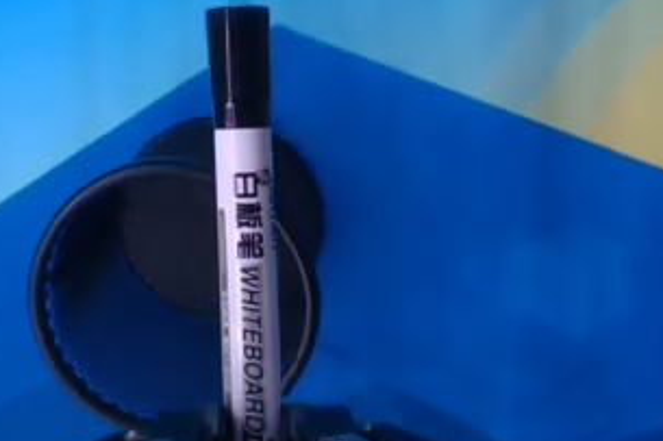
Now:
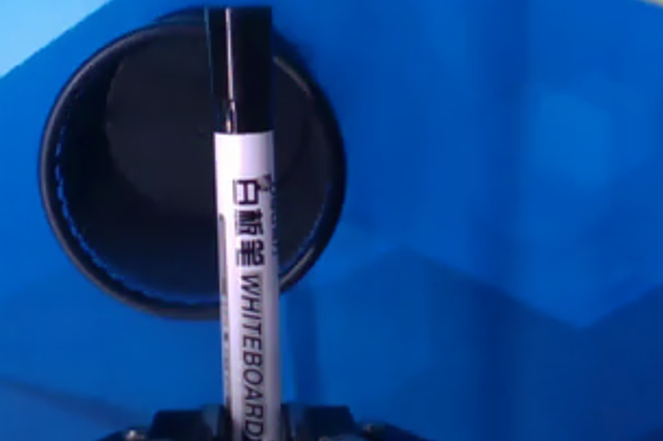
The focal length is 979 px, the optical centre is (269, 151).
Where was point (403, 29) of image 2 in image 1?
[382, 173]
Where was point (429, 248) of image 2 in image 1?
[405, 385]
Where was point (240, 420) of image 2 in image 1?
on the gripper
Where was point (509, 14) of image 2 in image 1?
[488, 163]
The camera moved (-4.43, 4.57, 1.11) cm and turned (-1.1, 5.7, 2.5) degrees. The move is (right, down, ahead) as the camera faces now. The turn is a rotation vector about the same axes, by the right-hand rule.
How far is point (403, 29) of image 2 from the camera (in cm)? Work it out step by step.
Same point in image 1: (382, 173)
Lens distortion: small
Without the rotation = (382, 173) rotated by (1.1, -5.7, -2.5) degrees = (285, 151)
Disparity in y = 151 - 29 = 122 px
Pixels from centre = 151 - 151 = 0 px
Depth = (focal length * move down - pixels from centre * move ahead) / disparity = (979 * 4.57 - 0 * 1.11) / 122 = (4474.03 - 0) / 122 = 4474.03 / 122 = 36.7 cm
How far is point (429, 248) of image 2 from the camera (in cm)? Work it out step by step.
Same point in image 1: (405, 385)
Lens distortion: small
Without the rotation = (405, 385) rotated by (1.1, -5.7, -2.5) degrees = (316, 359)
Disparity in x = 316 - 429 = -113 px
Pixels from centre = 316 - 269 = 47 px
Depth = (focal length * move right - pixels from centre * move ahead) / disparity = (979 * (-4.43) - 47 * 1.11) / (-113) = (-4336.97 - 52.17) / (-113) = -4389.14 / (-113) = 38.8 cm
